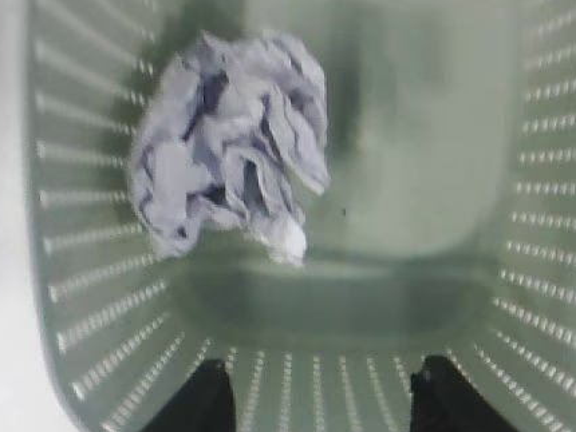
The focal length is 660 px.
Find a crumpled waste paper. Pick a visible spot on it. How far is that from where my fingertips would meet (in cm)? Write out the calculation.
Where the fingertips would meet: at (322, 377), depth ≈ 12.1 cm
Crumpled waste paper: at (232, 143), depth ≈ 21.4 cm
Ahead = object depth − fingertip depth = 21.4 − 12.1 = 9.3 cm
Right of the fingertips ≈ -3.0 cm
Down from the fingertips ≈ -5.7 cm
Distance = √(ahead² + right² + down²) = √(9.3² + (-3.0)² + (-5.7)²) = 11.3 cm
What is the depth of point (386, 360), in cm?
24.7
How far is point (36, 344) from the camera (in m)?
0.247
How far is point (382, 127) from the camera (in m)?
0.249
